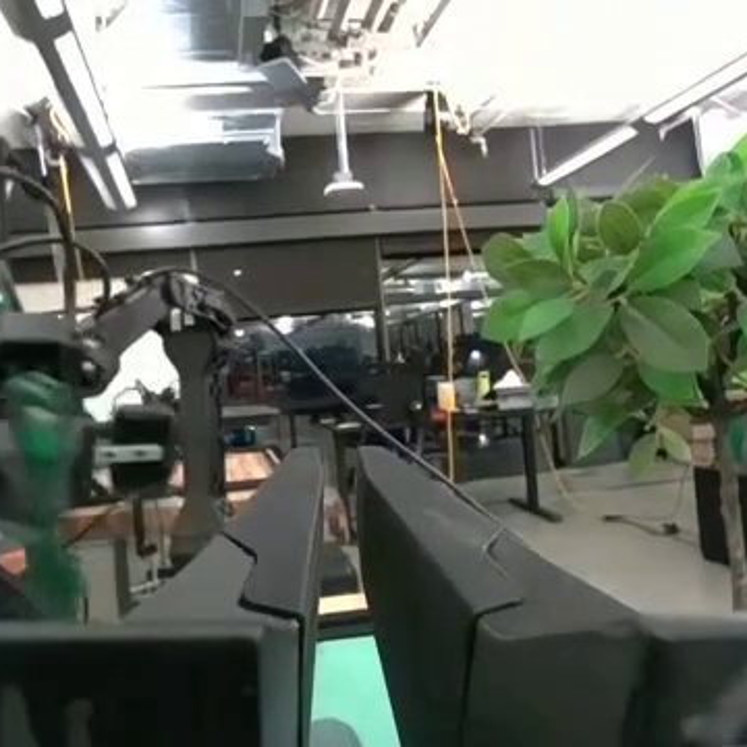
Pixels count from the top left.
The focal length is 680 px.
(1) Is the potted plant @ column 712, row 301 to your left, gripper-wise?
A) Yes
B) No
Solution: B
(2) How much does the wrist need to advance for the fingertips to be even with the potted plant @ column 712, row 301?
A) 21.2 cm
B) 14.4 cm
Solution: A
